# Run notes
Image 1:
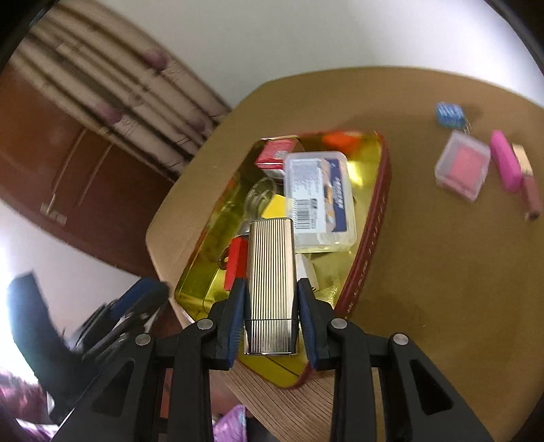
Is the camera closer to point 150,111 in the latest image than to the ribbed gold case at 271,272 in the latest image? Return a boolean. False
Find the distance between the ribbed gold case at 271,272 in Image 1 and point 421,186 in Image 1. 19.7 centimeters.
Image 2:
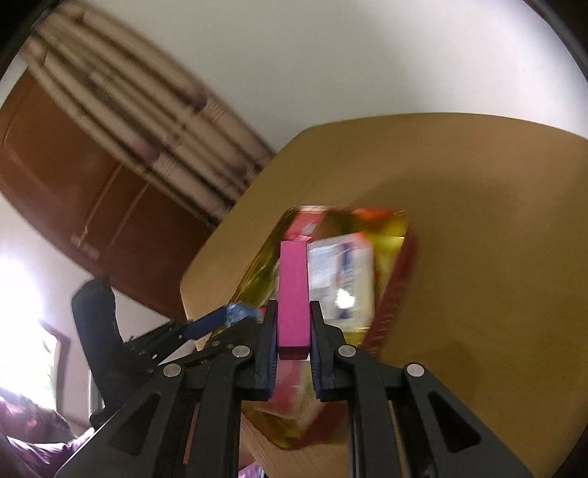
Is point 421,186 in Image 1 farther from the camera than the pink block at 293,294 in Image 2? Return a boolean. True
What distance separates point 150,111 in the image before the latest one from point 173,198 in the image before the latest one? 53.7 centimeters.
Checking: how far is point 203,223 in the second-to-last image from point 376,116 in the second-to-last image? 35.3 centimeters.
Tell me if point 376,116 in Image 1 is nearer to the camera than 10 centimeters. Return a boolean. False
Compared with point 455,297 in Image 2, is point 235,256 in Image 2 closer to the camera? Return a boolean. False
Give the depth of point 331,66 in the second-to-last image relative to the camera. 39.0 centimeters.
